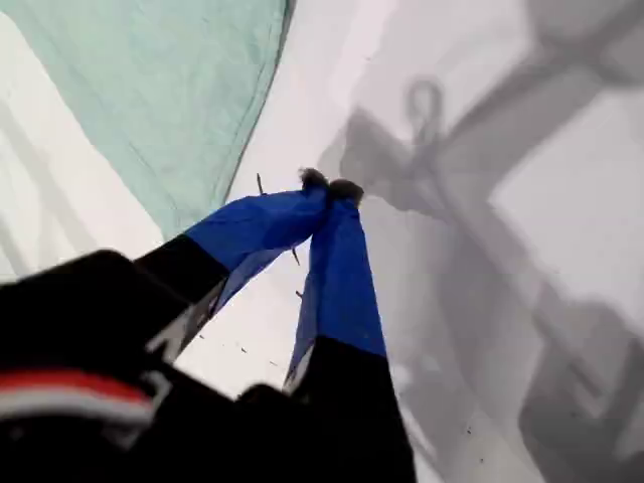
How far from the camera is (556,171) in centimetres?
14.7

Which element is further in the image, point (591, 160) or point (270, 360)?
point (270, 360)

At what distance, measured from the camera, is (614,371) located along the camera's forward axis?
0.502 ft

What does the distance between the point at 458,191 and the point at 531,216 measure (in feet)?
0.080

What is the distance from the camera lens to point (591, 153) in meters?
0.140

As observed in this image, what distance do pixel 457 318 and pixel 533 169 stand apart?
5.9 cm

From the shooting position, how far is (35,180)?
408mm

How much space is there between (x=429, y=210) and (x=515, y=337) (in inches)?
2.04

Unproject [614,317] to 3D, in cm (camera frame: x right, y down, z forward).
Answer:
(8.8, 2.3, 14.9)

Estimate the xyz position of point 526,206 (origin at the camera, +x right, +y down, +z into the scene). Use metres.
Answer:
(0.065, -0.011, 0.154)

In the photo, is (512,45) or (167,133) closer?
(512,45)

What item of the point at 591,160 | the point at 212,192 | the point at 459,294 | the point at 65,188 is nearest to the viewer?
the point at 591,160

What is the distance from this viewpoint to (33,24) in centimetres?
32.5

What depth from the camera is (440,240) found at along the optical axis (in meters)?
0.176

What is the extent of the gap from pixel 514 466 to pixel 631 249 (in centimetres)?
9.2

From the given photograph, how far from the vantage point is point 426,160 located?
0.171 metres

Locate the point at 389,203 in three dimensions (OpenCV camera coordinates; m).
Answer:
(0.027, -0.014, 0.185)

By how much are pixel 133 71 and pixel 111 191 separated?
89mm

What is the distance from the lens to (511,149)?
153 millimetres

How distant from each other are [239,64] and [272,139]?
0.035 m

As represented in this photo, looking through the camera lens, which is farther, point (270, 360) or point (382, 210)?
point (270, 360)

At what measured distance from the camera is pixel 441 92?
161 millimetres

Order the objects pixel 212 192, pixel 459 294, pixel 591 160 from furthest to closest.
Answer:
pixel 212 192 → pixel 459 294 → pixel 591 160
